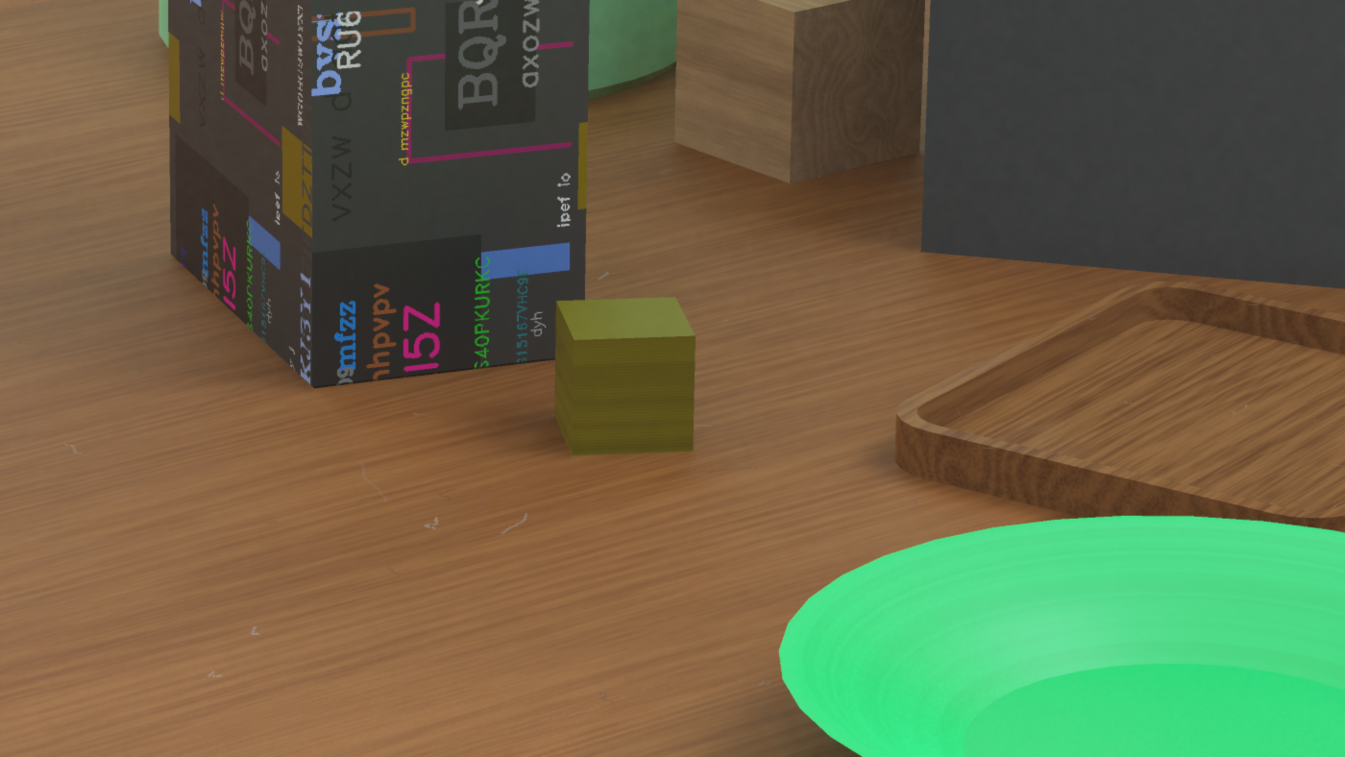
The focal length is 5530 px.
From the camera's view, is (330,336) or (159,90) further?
(159,90)

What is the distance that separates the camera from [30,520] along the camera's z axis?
1126 mm

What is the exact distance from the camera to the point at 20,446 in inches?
45.97

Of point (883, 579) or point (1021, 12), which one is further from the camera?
point (1021, 12)

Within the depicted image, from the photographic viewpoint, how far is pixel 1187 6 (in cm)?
127.2

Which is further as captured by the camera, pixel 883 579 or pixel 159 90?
pixel 159 90

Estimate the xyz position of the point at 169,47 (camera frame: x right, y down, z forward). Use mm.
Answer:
(-116, -76, 1273)

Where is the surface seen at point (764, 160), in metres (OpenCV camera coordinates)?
(0.023, -0.054, 1.361)

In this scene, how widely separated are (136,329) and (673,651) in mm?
221

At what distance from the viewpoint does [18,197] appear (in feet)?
4.369

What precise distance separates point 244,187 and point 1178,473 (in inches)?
8.81

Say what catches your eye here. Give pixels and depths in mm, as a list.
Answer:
- block [624,376]: 1165 mm

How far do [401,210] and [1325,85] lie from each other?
22.3cm

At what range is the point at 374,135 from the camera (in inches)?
46.91

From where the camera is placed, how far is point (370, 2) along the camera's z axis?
1181 millimetres

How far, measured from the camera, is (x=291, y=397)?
1.200 m

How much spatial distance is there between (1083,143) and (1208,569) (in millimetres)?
236

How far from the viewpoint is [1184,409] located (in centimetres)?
119.5
